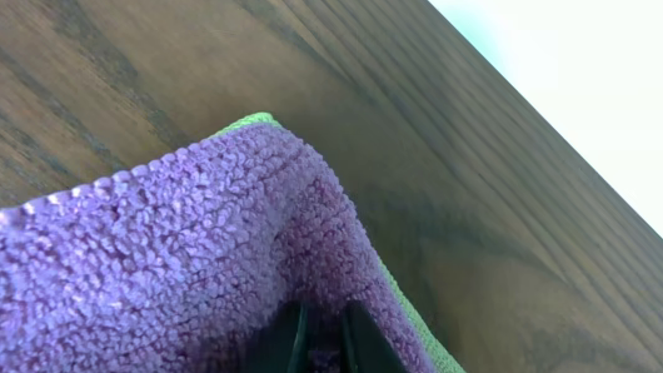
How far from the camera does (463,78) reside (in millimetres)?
193

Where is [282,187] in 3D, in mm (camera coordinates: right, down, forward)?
(-13, 0, 107)

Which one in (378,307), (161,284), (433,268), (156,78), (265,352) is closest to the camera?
(265,352)

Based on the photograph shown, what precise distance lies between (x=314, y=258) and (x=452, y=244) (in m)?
0.086

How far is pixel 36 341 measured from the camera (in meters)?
0.081

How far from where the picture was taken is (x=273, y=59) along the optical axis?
157mm

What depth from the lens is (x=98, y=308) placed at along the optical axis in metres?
0.085

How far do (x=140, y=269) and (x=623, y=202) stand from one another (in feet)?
0.775

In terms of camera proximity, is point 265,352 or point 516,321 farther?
point 516,321

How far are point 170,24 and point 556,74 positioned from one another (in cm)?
18.2

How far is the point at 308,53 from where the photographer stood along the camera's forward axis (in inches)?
6.42

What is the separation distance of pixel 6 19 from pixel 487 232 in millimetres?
194

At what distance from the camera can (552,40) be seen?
0.654 ft

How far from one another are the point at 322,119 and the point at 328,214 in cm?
5.9

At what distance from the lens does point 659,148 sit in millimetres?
211

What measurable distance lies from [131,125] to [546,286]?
185 millimetres

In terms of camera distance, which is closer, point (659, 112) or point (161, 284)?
point (161, 284)

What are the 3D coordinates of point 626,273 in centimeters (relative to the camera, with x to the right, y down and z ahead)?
(14.9, 4.4, 20.9)

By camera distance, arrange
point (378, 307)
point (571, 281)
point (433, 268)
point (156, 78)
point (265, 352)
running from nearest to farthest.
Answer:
1. point (265, 352)
2. point (378, 307)
3. point (156, 78)
4. point (433, 268)
5. point (571, 281)

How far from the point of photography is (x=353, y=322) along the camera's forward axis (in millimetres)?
80

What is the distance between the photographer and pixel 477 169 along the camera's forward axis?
0.185 metres

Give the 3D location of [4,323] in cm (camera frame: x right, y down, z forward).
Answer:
(-6.5, 2.7, 7.9)

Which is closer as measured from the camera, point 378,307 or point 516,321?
point 378,307
